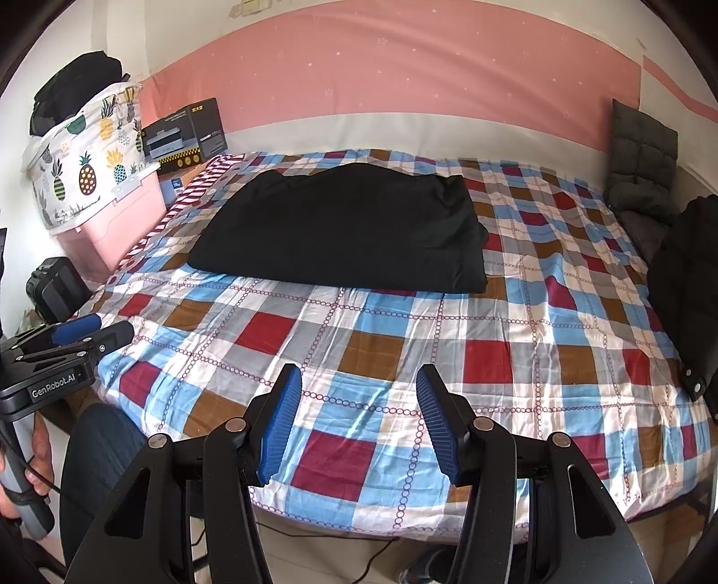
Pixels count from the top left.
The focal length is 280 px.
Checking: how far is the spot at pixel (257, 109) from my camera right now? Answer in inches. 32.3 in.
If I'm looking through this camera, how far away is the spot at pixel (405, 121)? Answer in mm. 771 mm or so.
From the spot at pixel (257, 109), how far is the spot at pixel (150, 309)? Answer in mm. Roughly 855 mm in a straight line.
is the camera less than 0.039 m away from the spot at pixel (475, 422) No.
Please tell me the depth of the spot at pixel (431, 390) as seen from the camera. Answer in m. Estimated at 0.097 m.
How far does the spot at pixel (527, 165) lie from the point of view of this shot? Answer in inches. Estimated at 29.4 in.
